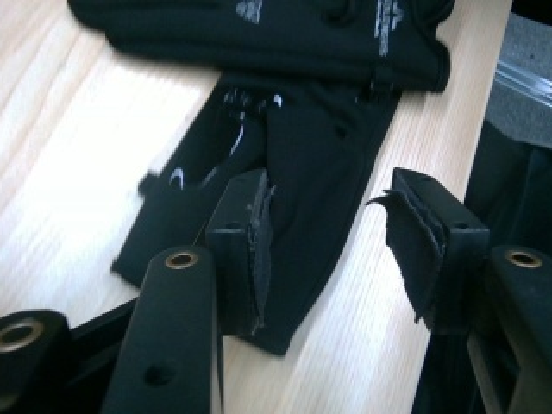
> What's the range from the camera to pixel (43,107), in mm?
Maybe 202 mm.
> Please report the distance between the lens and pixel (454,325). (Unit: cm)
8.1 cm, roughly.
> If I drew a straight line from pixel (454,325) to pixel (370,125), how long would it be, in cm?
It's about 14.1 cm.
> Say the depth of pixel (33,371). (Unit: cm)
It's 5.3 cm away.
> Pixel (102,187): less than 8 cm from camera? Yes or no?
No.
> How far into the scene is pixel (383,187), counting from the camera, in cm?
Depth: 20.4 cm.
